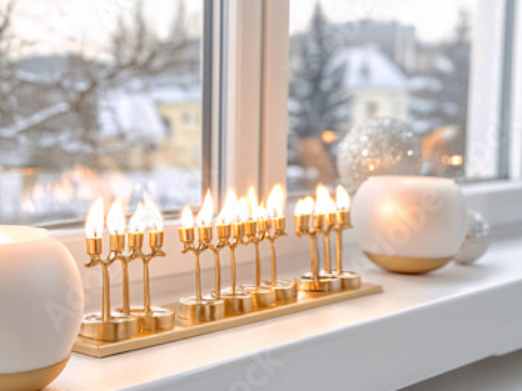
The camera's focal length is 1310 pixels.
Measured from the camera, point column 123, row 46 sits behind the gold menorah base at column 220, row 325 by 9.8 inches.
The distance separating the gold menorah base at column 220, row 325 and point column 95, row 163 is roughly 11.6 inches.
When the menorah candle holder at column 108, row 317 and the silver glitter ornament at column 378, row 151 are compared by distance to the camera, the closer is the menorah candle holder.
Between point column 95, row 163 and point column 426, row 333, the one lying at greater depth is point column 95, row 163.
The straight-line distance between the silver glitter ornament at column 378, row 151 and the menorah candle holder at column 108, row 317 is 16.5 inches.
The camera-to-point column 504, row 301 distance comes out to 44.3 inches.
